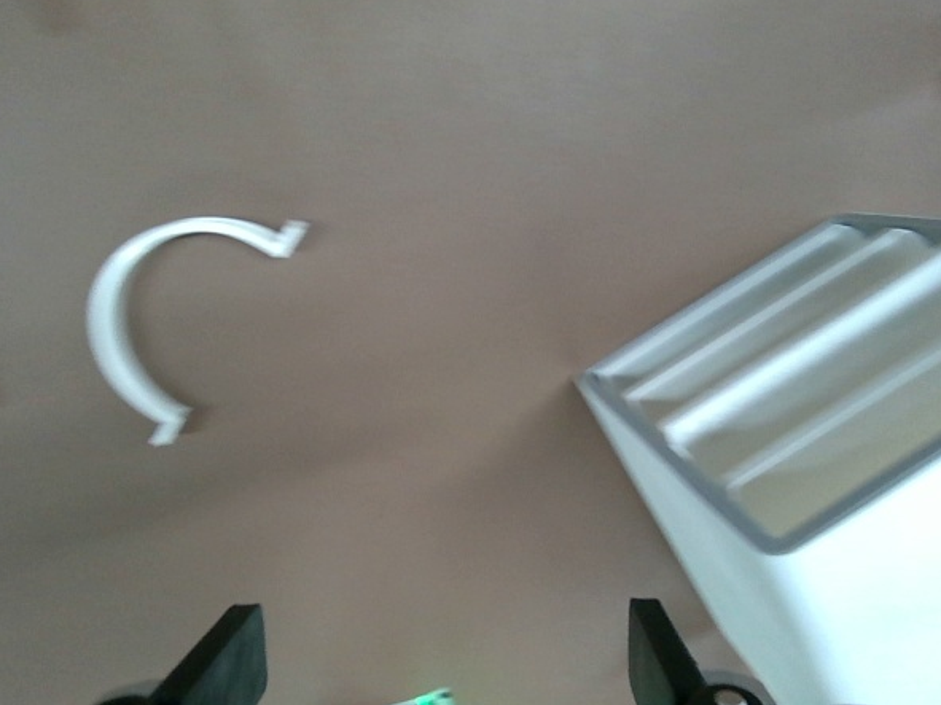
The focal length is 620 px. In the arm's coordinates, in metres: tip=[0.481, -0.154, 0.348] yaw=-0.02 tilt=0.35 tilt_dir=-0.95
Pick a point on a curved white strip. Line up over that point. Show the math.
Curved white strip: at (109, 319)
Going straight down, the gripper lands at: (379, 306)
Gap right in the picture ~ -0.192 m
Gap up in the picture ~ 0.008 m (measured in the arm's xy plane; from this camera angle, the point appears below the landing spot)
Picture right, in the arm's axes = (cos(yaw), sin(yaw)) = (cos(-0.02), sin(-0.02)) = (1.000, -0.020)
Picture up, in the arm's axes = (-sin(yaw), cos(yaw)) = (0.020, 1.000)
Move = gap right * picture right + gap up * picture up = -0.192 * (1.000, -0.020) + 0.008 * (0.020, 1.000) = (-0.192, 0.012) m
Target = tip + move = (0.481, -0.154) + (-0.192, 0.012) = (0.289, -0.142) m
Distance to move = sqrt((-0.192)**2 + 0.012**2) = 0.192 m
Lined up already (within 0.02 m)? 0.192 >= 0.02, so no
